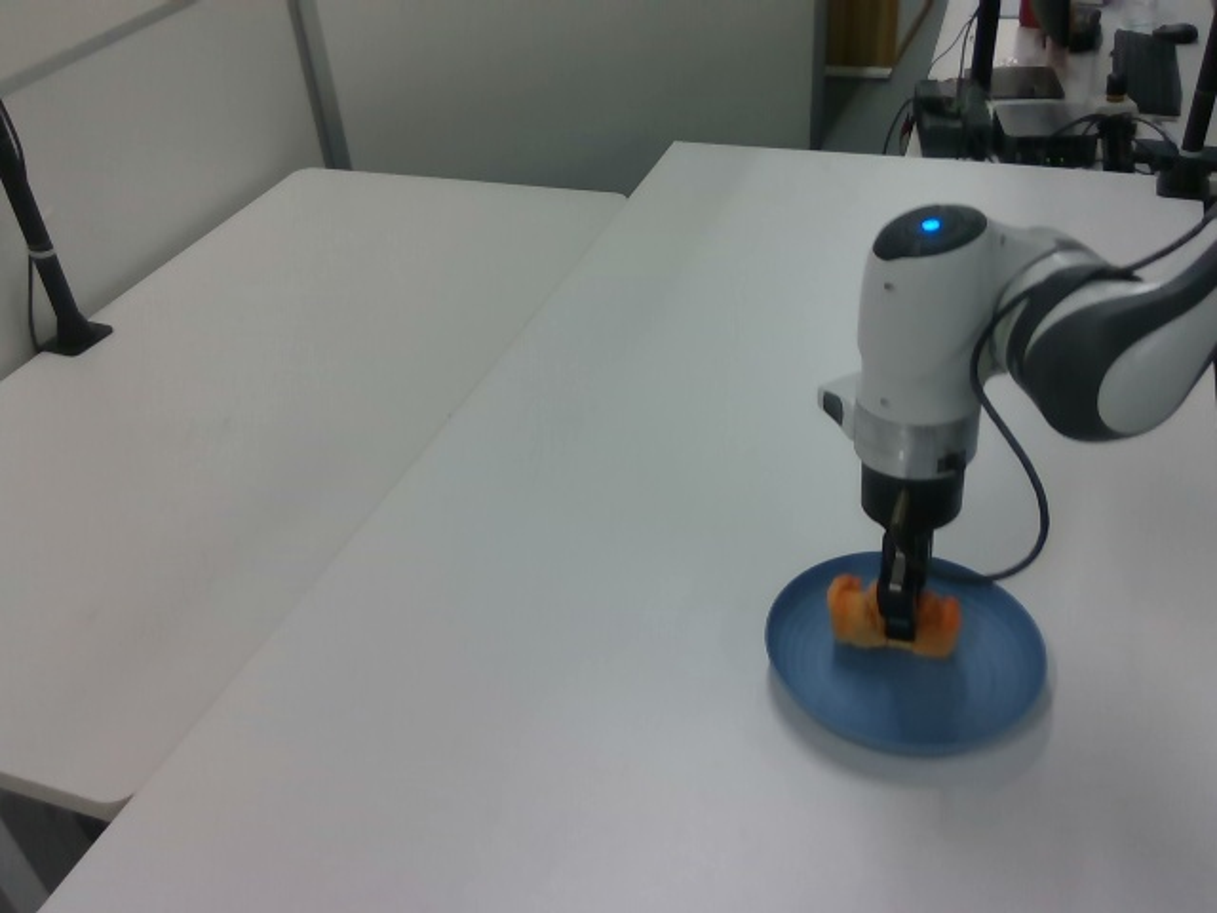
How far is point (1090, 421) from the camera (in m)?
0.716
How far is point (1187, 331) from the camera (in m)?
0.696
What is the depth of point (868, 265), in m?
0.772
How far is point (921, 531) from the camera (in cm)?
85.3
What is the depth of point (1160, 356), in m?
0.694
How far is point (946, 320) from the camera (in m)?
0.748
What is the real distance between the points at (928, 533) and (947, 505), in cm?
2.6
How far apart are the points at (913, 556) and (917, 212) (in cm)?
25.6
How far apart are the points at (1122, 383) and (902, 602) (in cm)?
24.1
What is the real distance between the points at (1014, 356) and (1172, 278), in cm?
10.5
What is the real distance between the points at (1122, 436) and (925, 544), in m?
0.195
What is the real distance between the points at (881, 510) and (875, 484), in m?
0.022
